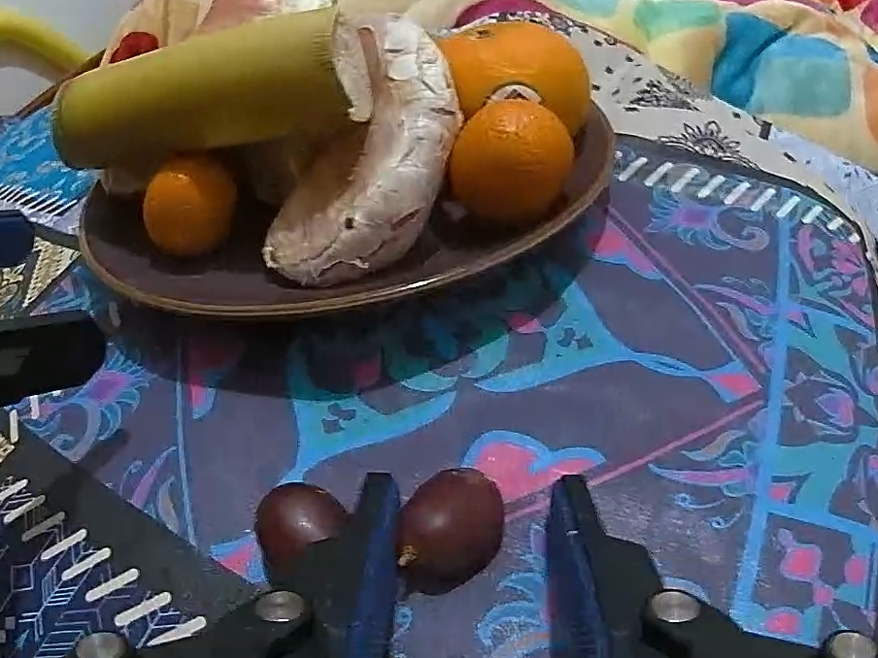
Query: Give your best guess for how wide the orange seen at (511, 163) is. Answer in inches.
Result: Somewhere near 1.3 inches.
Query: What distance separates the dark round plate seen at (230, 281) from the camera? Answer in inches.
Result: It's about 6.6 inches away.
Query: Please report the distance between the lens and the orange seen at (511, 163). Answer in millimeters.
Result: Somewhere near 154 millimeters.
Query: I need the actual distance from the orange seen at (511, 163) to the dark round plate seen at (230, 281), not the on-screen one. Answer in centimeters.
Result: roughly 8.7 centimeters
